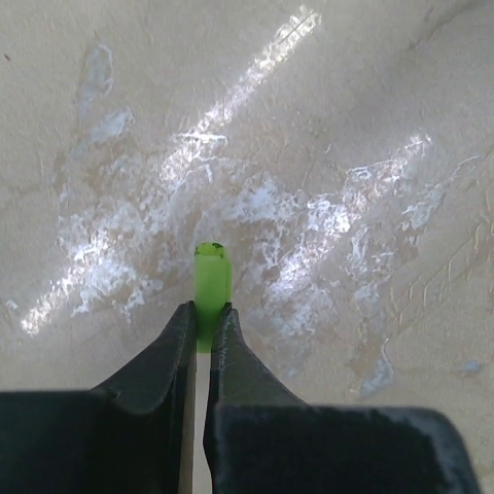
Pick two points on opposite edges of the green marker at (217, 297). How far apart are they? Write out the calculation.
True size ≈ 1.3 cm
Opposite edges: (195, 297), (231, 297)
Size in pixels = 231 - 195 = 36 px
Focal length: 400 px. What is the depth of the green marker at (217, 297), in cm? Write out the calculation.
Distance from the camera = focal length · true size / size in pixels = 400 · 1.3 / 36 = 14.4 cm
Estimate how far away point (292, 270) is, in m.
0.184
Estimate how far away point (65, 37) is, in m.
0.166
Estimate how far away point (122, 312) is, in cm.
18.3
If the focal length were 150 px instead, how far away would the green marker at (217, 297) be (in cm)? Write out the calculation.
Distance from the camera = focal length · true size / size in pixels = 150 · 1.3 / 36 = 5.4 cm
